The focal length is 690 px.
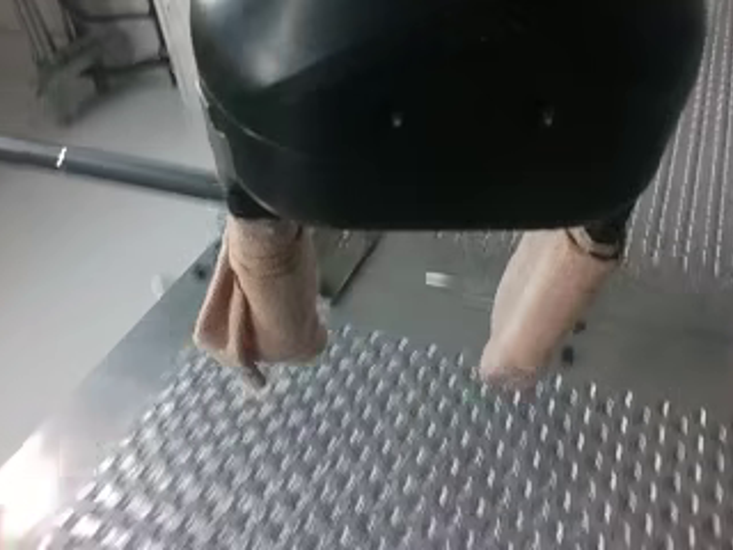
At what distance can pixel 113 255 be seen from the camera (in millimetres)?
1789

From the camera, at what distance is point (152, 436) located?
1.343ft

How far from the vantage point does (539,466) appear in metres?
0.37

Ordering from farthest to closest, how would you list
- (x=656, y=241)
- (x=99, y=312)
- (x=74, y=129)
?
(x=74, y=129), (x=99, y=312), (x=656, y=241)

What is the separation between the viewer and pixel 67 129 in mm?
2102

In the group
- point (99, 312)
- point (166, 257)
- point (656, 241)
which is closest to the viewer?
point (656, 241)

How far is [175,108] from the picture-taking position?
215.3 centimetres

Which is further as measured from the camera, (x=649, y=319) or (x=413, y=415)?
(x=649, y=319)

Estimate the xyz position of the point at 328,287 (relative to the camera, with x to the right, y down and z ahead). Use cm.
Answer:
(-2.7, 0.9, 49.1)

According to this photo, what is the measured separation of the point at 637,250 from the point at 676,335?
0.09m

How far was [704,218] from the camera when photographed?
1.722 ft

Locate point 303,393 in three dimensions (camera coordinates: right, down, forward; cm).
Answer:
(-3.9, 7.3, 42.5)

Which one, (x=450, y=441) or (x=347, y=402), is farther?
(x=347, y=402)

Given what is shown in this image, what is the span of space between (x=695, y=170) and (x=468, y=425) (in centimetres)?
32.5

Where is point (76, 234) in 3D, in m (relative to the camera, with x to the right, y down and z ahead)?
(-0.772, -0.106, 1.868)

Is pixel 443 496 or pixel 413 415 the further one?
pixel 413 415

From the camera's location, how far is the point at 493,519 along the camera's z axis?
351 millimetres

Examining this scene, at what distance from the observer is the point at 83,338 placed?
155.9 centimetres

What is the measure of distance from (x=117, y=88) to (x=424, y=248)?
2055 millimetres

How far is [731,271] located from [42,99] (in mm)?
2134

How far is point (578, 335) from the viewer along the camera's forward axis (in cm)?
44.2

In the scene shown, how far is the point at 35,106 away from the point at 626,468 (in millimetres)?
2272

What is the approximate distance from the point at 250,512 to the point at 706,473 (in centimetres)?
24.0
